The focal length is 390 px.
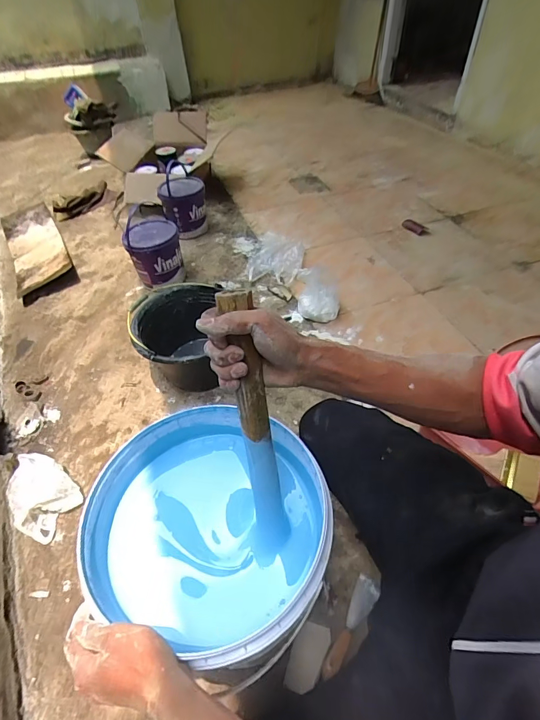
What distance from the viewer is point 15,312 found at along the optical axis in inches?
53.66

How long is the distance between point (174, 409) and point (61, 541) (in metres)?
0.383

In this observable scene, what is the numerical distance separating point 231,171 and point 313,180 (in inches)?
20.10

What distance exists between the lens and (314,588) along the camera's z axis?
43.0 cm

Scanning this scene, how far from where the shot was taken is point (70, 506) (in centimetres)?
85.3

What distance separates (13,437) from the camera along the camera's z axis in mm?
1032

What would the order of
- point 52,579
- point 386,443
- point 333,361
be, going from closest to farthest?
point 333,361 < point 386,443 < point 52,579

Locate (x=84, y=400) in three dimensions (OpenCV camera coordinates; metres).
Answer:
(-0.522, 0.113, 1.083)

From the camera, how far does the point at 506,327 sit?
1.154 metres

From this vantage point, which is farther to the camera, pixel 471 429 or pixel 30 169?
pixel 30 169

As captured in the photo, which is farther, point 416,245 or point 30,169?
point 30,169

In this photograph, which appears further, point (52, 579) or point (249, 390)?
point (52, 579)

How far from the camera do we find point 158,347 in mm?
1129

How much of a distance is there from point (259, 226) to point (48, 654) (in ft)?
5.099

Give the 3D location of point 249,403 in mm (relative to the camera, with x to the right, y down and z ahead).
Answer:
(-22, 47, 419)

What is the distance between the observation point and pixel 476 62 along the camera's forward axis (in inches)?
77.86

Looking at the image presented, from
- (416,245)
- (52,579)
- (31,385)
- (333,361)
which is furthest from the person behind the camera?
(416,245)

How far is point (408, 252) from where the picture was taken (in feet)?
4.858

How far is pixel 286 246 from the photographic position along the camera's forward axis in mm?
1514

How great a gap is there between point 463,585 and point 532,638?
0.564 ft

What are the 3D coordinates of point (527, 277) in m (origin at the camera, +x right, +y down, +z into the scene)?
(0.898, -0.288, 1.345)

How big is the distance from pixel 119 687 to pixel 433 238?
1.657 m

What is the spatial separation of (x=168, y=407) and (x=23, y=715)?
0.627 metres
